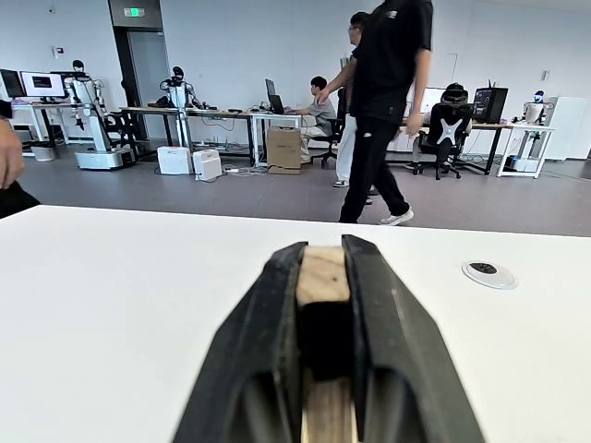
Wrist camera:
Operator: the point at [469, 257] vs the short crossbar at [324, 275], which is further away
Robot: point at [469, 257]
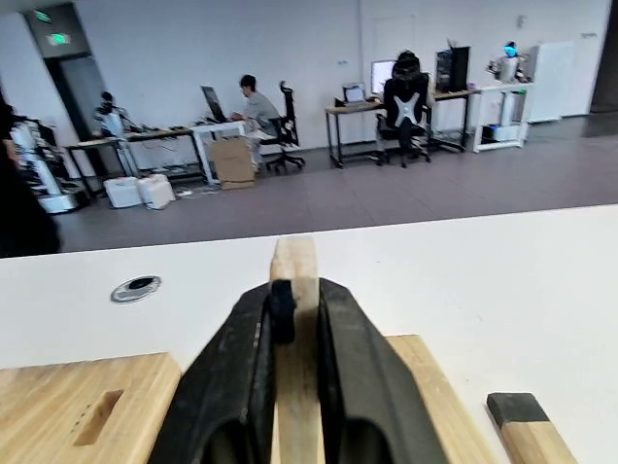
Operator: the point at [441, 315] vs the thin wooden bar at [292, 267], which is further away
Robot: point at [441, 315]
